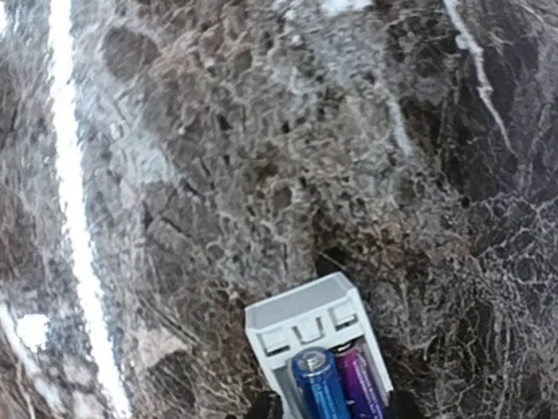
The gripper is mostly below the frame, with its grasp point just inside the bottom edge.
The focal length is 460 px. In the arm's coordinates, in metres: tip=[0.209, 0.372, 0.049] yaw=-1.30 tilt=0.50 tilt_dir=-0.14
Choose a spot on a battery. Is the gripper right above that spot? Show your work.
Battery: at (314, 371)
Where the gripper would land: (327, 392)
Error right in the picture ≈ -0.003 m
Error up in the picture ≈ 0.006 m
Picture right, in the arm's axes = (cos(yaw), sin(yaw)) = (cos(-1.30), sin(-1.30)) = (0.267, -0.964)
Picture up, in the arm's axes = (-sin(yaw), cos(yaw)) = (0.964, 0.267)
Move = error right × picture right + error up × picture up = -0.003 × (0.267, -0.964) + 0.006 × (0.964, 0.267) = (0.005, 0.004) m
New position = tip + move = (0.209, 0.372) + (0.005, 0.004) = (0.214, 0.376) m
Length of the move = √(0.005² + 0.004²) = 0.006 m
Lined up (within 0.02 m)? 0.006 < 0.02, so yes
